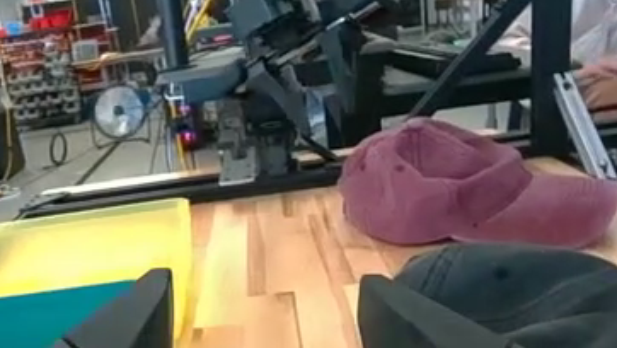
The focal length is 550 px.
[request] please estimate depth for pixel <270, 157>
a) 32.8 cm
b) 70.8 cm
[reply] b
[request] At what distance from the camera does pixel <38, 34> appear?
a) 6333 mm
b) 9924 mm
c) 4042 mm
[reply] c
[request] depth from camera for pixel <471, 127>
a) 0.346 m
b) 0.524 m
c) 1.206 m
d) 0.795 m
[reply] d
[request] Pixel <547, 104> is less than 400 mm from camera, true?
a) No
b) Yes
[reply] a
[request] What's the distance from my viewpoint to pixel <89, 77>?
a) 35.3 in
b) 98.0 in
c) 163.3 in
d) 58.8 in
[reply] c
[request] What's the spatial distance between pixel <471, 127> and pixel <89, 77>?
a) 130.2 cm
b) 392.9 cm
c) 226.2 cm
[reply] b
